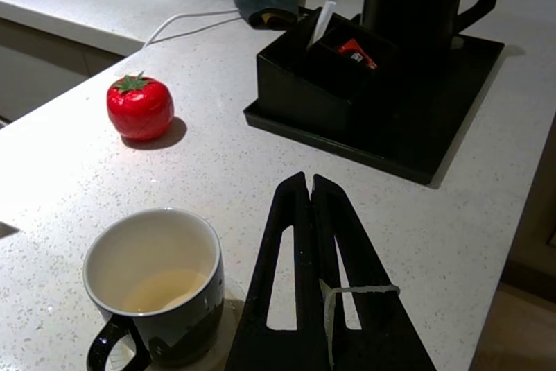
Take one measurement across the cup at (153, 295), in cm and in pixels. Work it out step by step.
Real size ≈ 11.5 cm
Edges: (150, 209), (156, 365)
Apparent size = sqrt((156 - 150)^2 + (365 - 209)^2) = 156 px
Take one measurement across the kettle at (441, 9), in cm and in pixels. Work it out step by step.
Real size ≈ 17.4 cm
Edges: (363, 9), (491, 9)
Apparent size = 491 - 363 = 128 px
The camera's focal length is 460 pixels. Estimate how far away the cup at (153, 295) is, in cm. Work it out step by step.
Distance = focal length * real size / apparent size = 460 * 11.5 / 156 = 33.9 cm
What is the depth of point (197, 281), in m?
0.346
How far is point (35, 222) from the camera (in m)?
0.465
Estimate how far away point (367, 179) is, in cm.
48.1
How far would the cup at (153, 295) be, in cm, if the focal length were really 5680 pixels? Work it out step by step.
Distance = focal length * real size / apparent size = 5680 * 11.5 / 156 = 418.7 cm
